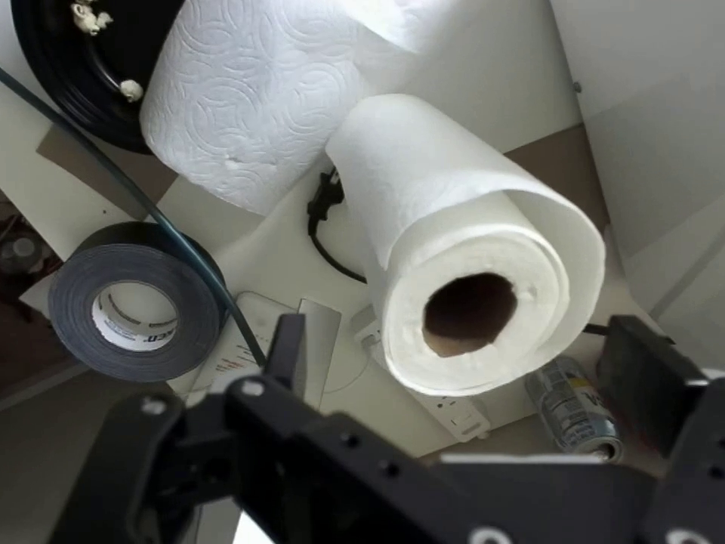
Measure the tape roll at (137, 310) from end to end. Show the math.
Actual size ≈ 15.0 cm
Edge pixels: (82, 244), (180, 374)
Size in pixels = √((180 - 82)² + (374 - 244)²) = 163 px
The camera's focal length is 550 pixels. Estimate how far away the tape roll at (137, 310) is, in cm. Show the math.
Depth = focal length × actual size / size in pixels = 550 × 15.0 / 163 = 50.6 cm
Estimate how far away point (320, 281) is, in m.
0.549
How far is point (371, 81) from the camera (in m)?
0.444
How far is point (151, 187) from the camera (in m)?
0.489
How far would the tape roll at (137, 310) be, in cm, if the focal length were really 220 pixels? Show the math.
Depth = focal length × actual size / size in pixels = 220 × 15.0 / 163 = 20.2 cm
